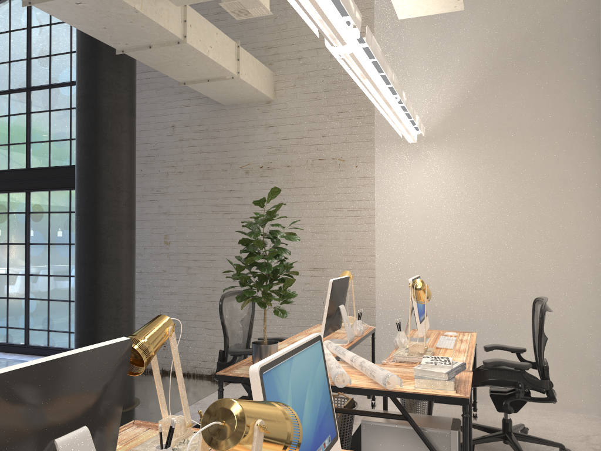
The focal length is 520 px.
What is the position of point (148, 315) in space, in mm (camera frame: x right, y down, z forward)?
(-1768, 953, 6042)

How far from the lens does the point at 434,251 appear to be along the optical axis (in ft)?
16.2

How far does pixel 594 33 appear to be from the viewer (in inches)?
178

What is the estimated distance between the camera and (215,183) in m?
5.77

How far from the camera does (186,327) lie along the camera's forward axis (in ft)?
19.2

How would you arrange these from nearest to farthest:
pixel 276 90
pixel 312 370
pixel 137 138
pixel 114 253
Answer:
pixel 312 370, pixel 114 253, pixel 276 90, pixel 137 138

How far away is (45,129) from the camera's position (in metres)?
7.03

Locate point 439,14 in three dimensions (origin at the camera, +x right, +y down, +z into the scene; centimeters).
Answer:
(133, -209, 497)

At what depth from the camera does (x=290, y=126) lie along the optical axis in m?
5.47

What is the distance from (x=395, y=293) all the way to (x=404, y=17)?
253 cm

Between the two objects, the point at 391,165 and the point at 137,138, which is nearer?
the point at 391,165

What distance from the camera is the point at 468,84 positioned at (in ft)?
16.0

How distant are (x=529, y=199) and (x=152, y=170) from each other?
4.05m

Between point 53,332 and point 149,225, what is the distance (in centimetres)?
226

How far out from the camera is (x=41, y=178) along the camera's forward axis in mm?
6956

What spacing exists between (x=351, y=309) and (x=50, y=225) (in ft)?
14.2

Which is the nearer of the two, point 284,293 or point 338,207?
point 284,293

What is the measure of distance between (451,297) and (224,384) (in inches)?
98.7

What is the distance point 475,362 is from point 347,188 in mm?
2040

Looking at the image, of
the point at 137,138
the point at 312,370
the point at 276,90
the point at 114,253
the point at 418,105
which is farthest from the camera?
the point at 137,138

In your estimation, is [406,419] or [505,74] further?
[505,74]

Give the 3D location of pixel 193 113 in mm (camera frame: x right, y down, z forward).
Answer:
(-1210, -1361, 5880)

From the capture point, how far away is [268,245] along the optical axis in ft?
18.2
